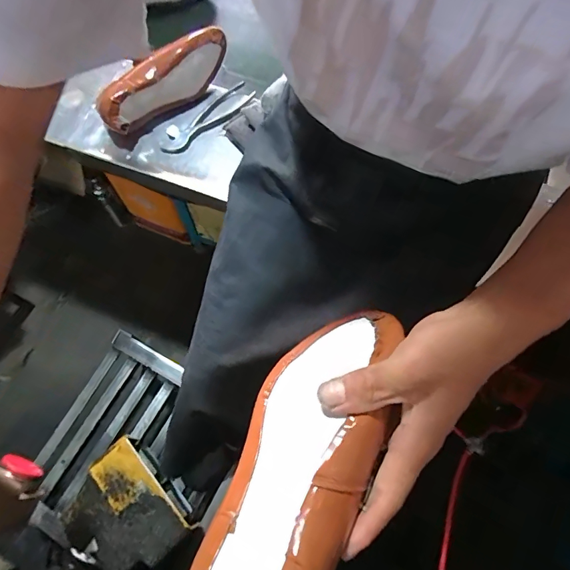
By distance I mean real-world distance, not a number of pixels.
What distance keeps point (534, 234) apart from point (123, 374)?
956mm

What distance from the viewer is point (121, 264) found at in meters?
1.332

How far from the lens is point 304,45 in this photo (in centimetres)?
28.8

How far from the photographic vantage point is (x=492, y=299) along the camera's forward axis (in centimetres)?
31.1

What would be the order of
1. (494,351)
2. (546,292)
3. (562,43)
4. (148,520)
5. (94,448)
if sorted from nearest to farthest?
(562,43) → (494,351) → (546,292) → (148,520) → (94,448)

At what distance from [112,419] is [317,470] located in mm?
886

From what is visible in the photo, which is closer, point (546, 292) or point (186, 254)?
point (546, 292)

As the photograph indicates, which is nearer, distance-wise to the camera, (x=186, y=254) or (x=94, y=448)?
(x=94, y=448)

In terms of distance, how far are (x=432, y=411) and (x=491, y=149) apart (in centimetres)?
19.9

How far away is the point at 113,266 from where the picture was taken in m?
1.319

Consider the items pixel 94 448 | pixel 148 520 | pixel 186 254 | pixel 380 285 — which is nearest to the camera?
pixel 380 285

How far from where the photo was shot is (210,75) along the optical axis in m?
0.746

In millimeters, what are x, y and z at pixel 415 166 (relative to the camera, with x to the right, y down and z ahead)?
(131, -120, 422)

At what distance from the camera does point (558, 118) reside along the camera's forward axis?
0.279 m

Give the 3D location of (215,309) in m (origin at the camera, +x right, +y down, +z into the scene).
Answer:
(-0.086, 0.030, 0.509)

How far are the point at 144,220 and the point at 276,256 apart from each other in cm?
100.2

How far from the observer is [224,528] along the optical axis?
0.256 m

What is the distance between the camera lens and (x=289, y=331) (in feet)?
1.602

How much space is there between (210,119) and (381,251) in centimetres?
43.5

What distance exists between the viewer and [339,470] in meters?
0.269

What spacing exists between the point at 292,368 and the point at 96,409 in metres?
0.865

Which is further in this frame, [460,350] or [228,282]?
[228,282]

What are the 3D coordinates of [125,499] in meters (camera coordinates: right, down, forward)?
(-0.311, 0.417, 0.795)
